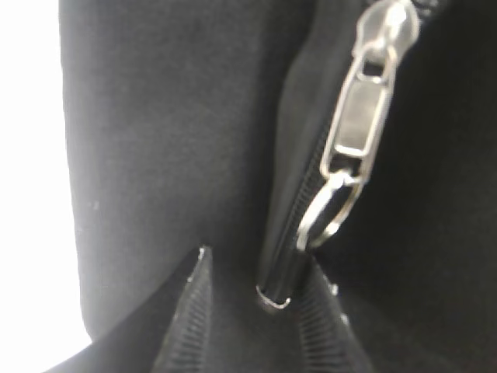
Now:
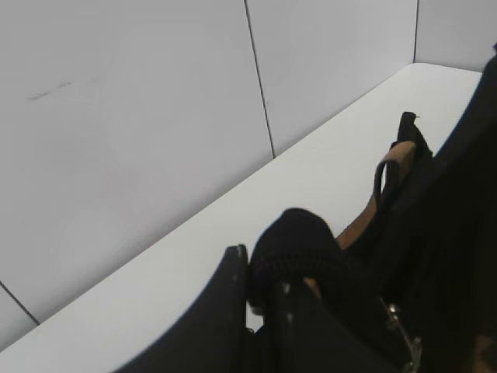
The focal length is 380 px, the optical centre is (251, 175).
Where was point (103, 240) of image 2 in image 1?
out of view
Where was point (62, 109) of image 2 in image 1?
out of view
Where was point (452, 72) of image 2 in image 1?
out of view
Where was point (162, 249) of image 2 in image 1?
out of view
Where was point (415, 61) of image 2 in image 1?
out of view
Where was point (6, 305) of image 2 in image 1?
out of view
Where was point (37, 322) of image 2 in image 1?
out of view
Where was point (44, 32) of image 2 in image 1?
out of view
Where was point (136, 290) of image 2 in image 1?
out of view
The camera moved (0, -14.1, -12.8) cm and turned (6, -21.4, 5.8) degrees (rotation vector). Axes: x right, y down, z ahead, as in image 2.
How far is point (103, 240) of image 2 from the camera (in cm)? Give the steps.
Same point in image 1: out of view, so can't triangulate
Estimated depth ≈ 55.3 cm
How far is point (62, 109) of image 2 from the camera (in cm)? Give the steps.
Same point in image 1: out of view, so can't triangulate
Estimated depth ≈ 45.1 cm
